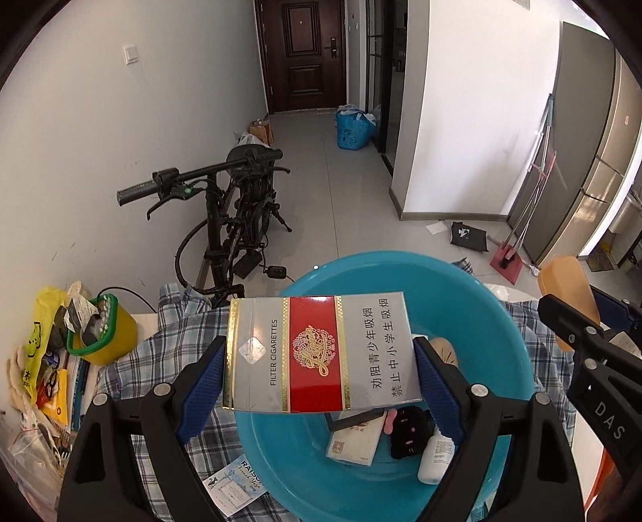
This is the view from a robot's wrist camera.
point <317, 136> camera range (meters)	2.541
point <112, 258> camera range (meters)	0.626
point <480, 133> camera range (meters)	1.046
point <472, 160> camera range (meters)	1.205
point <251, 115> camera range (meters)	2.378
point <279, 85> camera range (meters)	2.886
